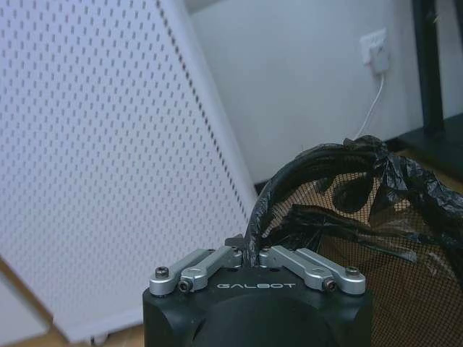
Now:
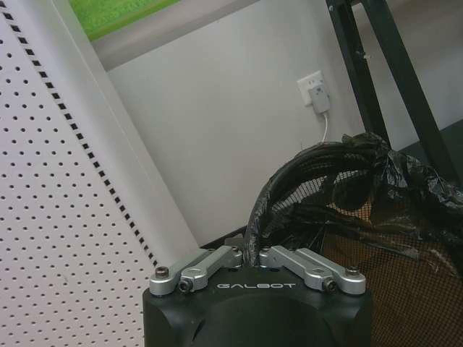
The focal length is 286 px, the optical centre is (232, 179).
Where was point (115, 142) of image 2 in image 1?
[213, 91]
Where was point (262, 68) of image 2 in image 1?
[328, 23]
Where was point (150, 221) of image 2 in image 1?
[233, 156]
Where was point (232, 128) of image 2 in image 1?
[290, 81]
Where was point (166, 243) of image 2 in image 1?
[242, 174]
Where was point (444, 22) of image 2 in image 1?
out of view
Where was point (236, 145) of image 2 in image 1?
[292, 98]
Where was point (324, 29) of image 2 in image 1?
out of view
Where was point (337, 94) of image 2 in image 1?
[398, 54]
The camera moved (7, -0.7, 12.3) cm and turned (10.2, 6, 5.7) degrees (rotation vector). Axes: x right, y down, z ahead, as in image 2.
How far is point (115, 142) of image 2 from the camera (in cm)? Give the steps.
In image 1: (213, 91)
Lens distortion: small
With the camera's turn undone = (213, 91) rotated by (-10.2, -6, -5.7) degrees = (178, 147)
Disparity in x = 178 − 115 = 63 px
Pixels from centre = 178 − 232 = -54 px
Depth = (focal length × move right − pixels from centre × move ahead) / disparity = (286 × 7 − (-54) × 12.3) / 63 = (2002 − (-664.2)) / 63 = 2666.2 / 63 = 42.3 cm
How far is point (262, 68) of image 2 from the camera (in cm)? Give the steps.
In image 1: (328, 23)
Lens distortion: small
With the camera's turn undone = (328, 23) rotated by (-10.2, -6, -5.7) degrees = (278, 80)
Disparity in x = 278 − 262 = 16 px
Pixels from centre = 278 − 232 = 46 px
Depth = (focal length × move right − pixels from centre × move ahead) / disparity = (286 × 7 − 46 × 12.3) / 16 = (2002 − 565.8) / 16 = 1436.2 / 16 = 89.8 cm
